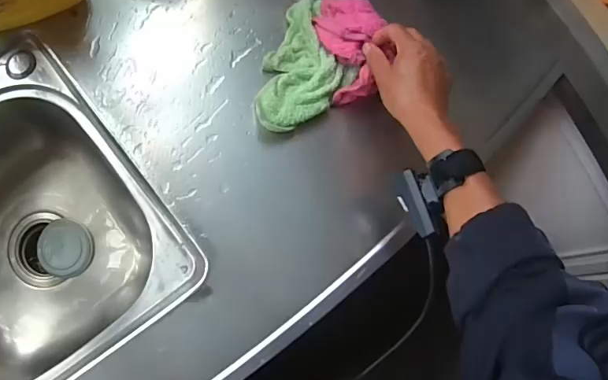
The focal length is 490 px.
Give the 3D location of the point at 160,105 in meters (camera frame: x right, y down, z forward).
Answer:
(-0.154, -0.093, 0.505)

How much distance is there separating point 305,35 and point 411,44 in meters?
0.134

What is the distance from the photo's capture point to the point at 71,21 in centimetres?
50.2

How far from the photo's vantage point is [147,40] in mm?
521

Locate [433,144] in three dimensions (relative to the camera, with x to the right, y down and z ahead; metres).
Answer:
(0.127, -0.044, 0.458)

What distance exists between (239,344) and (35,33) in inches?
16.70

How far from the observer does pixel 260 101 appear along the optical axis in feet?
1.718

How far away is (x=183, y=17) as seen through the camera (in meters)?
0.543

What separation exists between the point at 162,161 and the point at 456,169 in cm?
29.5

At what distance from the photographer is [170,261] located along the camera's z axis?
0.504 m

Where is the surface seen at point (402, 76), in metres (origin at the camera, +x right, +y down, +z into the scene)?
(0.104, -0.115, 0.484)

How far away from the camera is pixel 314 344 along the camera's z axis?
109.6cm

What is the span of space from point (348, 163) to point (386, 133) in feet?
0.225

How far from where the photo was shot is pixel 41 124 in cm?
56.3

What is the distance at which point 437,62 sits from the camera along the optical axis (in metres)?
0.499

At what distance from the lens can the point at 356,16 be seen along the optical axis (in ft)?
1.780
